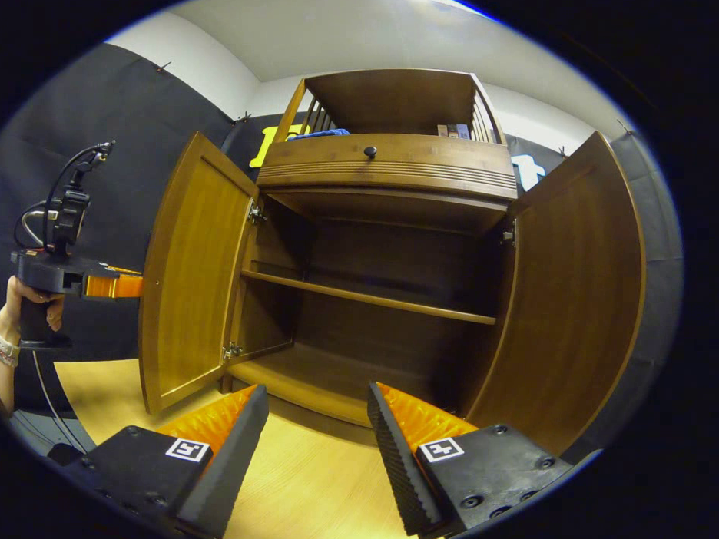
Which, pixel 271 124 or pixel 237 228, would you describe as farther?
pixel 271 124

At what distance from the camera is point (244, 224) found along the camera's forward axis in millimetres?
509

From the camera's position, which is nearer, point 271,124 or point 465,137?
point 465,137

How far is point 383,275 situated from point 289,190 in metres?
0.41

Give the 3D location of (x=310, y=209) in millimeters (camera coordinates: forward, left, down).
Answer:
(689, 137, -200)

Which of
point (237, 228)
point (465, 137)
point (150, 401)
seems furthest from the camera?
point (465, 137)

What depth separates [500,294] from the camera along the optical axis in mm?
401

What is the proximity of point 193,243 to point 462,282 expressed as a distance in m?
0.71

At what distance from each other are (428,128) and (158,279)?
1.14m

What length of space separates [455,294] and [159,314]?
2.452 feet

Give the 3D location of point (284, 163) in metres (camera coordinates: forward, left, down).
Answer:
(0.522, 0.168, -0.289)

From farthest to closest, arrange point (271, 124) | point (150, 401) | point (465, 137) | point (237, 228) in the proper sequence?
point (271, 124)
point (465, 137)
point (237, 228)
point (150, 401)

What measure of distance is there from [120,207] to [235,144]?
77.8 centimetres

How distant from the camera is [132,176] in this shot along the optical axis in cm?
63.1

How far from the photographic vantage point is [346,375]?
674 mm

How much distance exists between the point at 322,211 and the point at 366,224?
163mm

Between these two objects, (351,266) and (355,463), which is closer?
(355,463)

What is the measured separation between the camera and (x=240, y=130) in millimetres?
1130

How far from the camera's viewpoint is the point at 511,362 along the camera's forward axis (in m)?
0.30

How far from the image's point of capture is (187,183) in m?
0.31

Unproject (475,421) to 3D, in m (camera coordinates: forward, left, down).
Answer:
(0.321, -0.220, 0.292)

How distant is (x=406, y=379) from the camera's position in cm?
72.0

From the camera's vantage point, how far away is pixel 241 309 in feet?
1.75
